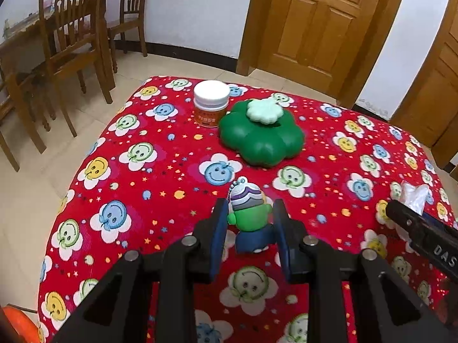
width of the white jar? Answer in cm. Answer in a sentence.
Edge to edge, the white jar spans 3.8 cm.
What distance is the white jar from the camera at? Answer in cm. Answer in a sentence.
Relative to the camera, the white jar sits at a depth of 20.0 cm.
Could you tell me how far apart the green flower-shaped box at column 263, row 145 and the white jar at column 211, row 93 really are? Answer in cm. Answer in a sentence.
The segment joining the green flower-shaped box at column 263, row 145 and the white jar at column 211, row 93 has a length of 7.9 cm.
